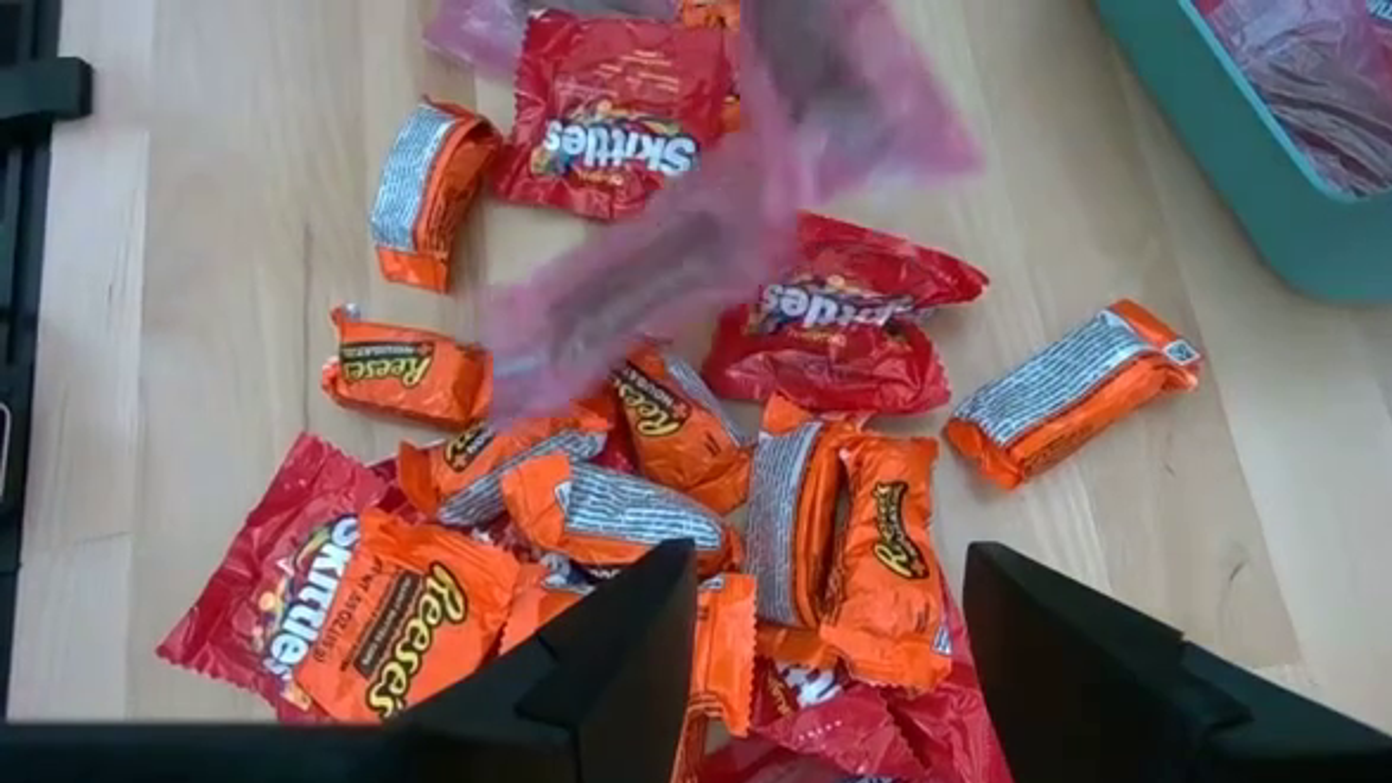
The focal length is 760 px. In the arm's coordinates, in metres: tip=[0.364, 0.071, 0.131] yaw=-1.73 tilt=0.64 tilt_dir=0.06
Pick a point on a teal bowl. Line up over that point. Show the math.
Teal bowl: pixel (1383, 247)
Going straight down, the gripper lands at: (864, 595)
Offset right in the image ≈ 0.137 m
Offset up in the image ≈ 0.087 m
Image right, in the arm's axes = (cos(yaw), sin(yaw)) = (cos(-1.73), sin(-1.73)) = (-0.159, -0.987)
Image up, in the arm's axes = (-sin(yaw), cos(yaw)) = (0.987, -0.159)
Move = offset right · image right + offset up · image up = 0.137 · (-0.159, -0.987) + 0.087 · (0.987, -0.159) = (0.064, -0.149) m
Goal = tip + move = (0.364, 0.071) + (0.064, -0.149) = (0.428, -0.078) m
Distance to move = √(0.064² + (-0.149)²) = 0.162 m
Lined up already (within 0.02 m)? 0.162 ≥ 0.02, so no
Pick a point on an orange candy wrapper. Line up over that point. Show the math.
Orange candy wrapper: pixel (1025, 423)
Going straight down, the gripper lands at: (864, 595)
Offset right in the image ≈ 0.049 m
Offset up in the image ≈ 0.050 m
Image right, in the arm's axes = (cos(yaw), sin(yaw)) = (cos(-1.73), sin(-1.73)) = (-0.159, -0.987)
Image up, in the arm's axes = (-sin(yaw), cos(yaw)) = (0.987, -0.159)
Move = offset right · image right + offset up · image up = 0.049 · (-0.159, -0.987) + 0.050 · (0.987, -0.159) = (0.042, -0.056) m
Goal = tip + move = (0.364, 0.071) + (0.042, -0.056) = (0.406, 0.015) m
Distance to move = √(0.042² + (-0.056)²) = 0.070 m
Lined up already (within 0.02 m)? 0.070 ≥ 0.02, so no
